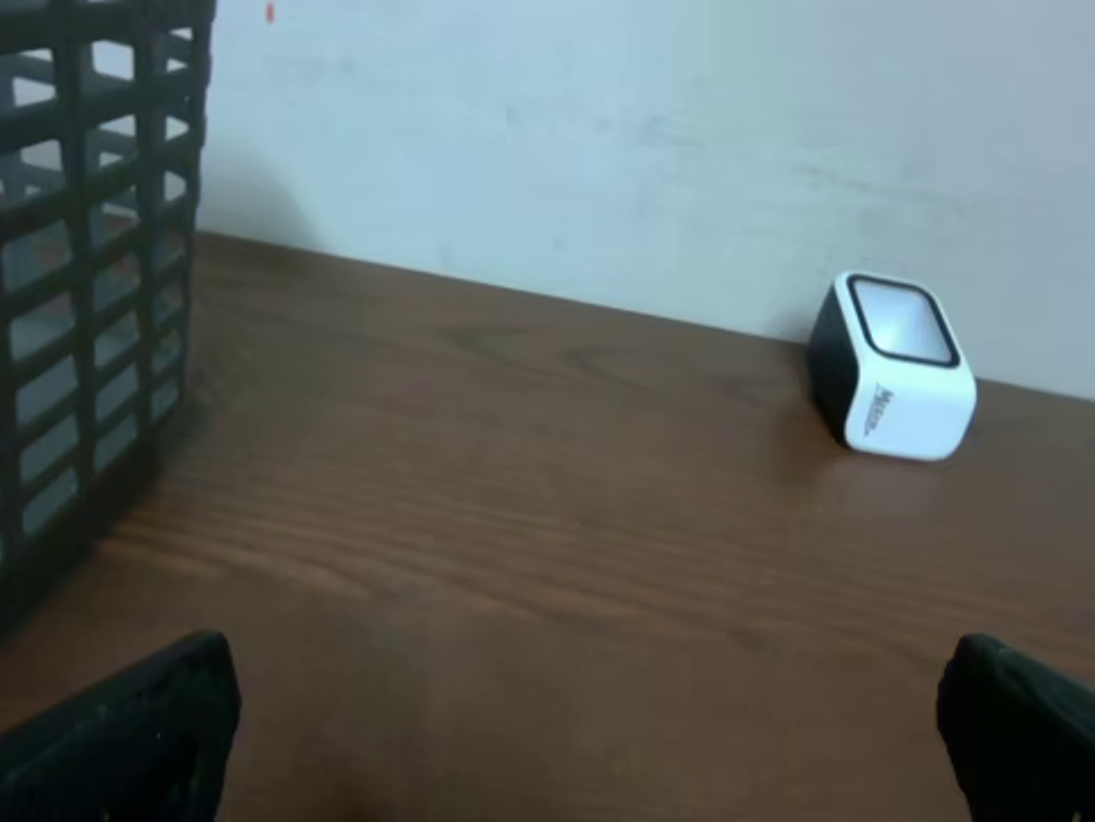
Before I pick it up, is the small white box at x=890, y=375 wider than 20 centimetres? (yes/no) No
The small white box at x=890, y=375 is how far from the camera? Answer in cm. 48.4
